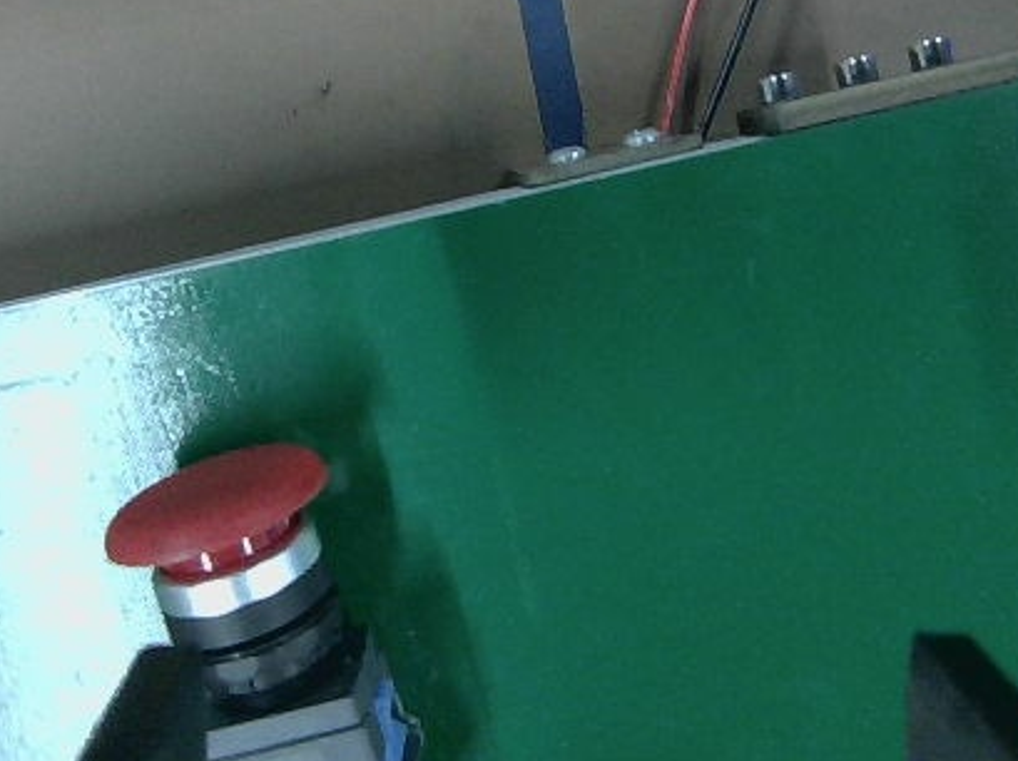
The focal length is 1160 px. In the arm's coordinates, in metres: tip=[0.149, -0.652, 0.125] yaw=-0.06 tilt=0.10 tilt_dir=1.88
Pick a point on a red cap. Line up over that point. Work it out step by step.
Red cap: at (227, 511)
Where the gripper would land: (537, 547)
Error right in the picture ≈ -0.055 m
Error up in the picture ≈ 0.013 m
Picture right, in the arm's axes = (cos(yaw), sin(yaw)) = (cos(-0.06), sin(-0.06)) = (0.998, -0.060)
Picture up, in the arm's axes = (-sin(yaw), cos(yaw)) = (0.060, 0.998)
Move = error right * picture right + error up * picture up = -0.055 * (0.998, -0.060) + 0.013 * (0.060, 0.998) = (-0.054, 0.016) m
Target = tip + move = (0.149, -0.652) + (-0.054, 0.016) = (0.095, -0.636) m
Distance to move = sqrt((-0.054)^2 + 0.016^2) = 0.056 m
Lined up before moving (within 0.02 m)? 0.056 >= 0.02, so no
